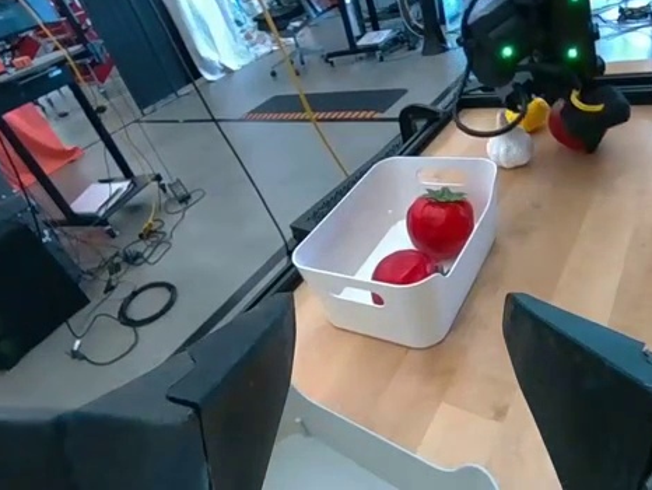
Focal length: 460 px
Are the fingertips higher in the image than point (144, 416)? Yes.
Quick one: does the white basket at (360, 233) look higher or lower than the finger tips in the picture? The white basket at (360, 233) is higher in the picture.
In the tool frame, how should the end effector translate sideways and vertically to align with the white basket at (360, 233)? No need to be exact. It's 1 cm to the left and 10 cm down in the gripper's frame.
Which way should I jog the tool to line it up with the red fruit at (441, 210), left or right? Hmm, right.
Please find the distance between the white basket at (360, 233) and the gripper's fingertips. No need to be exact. About 38 cm from the white basket at (360, 233).
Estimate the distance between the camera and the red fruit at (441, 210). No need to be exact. Around 41 cm.
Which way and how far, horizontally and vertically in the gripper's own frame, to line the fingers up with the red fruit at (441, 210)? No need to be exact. To line the gripper up with the red fruit at (441, 210) in its own frame, it should move 6 cm to the right and 6 cm down.
